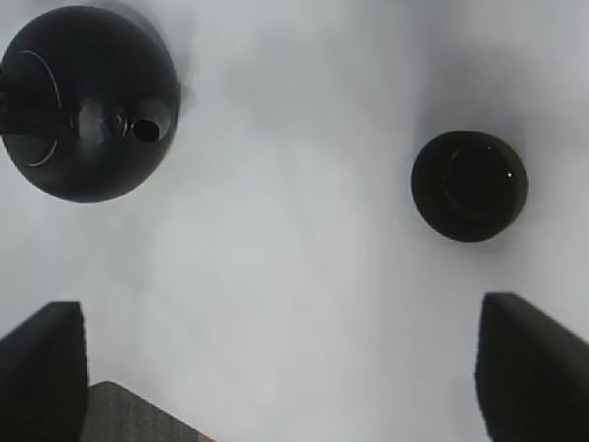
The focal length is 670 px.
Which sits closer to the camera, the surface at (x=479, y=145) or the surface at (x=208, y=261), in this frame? surface at (x=479, y=145)
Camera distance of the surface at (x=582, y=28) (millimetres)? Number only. 279
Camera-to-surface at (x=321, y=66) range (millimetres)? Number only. 363
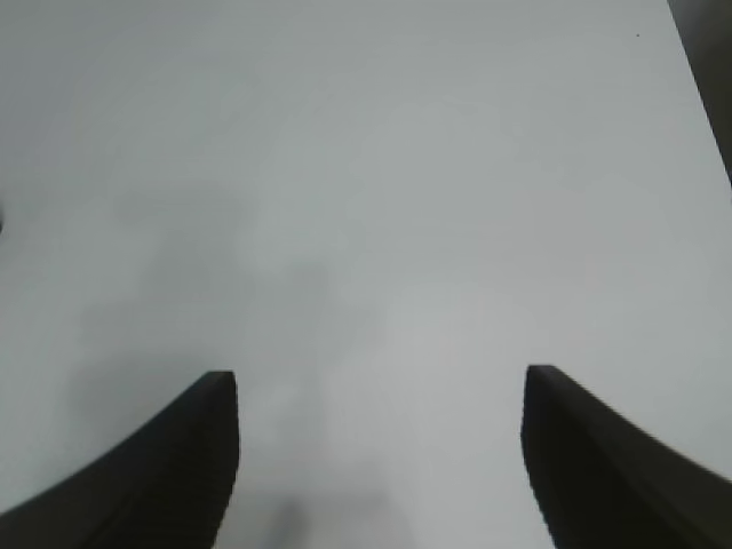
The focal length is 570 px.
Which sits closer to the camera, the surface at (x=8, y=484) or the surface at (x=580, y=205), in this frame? surface at (x=8, y=484)
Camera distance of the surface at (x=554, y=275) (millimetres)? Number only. 371
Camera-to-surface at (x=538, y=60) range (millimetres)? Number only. 470
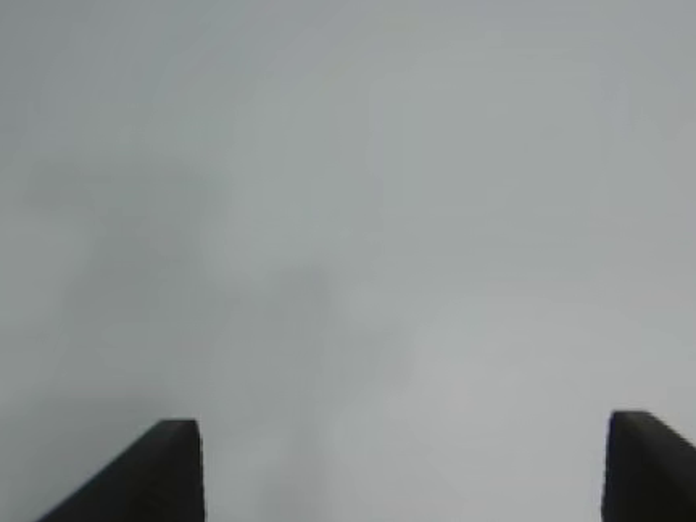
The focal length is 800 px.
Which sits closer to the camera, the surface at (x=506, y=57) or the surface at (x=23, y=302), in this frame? surface at (x=23, y=302)
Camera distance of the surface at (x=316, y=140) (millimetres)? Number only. 410
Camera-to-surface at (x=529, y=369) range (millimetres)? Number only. 344
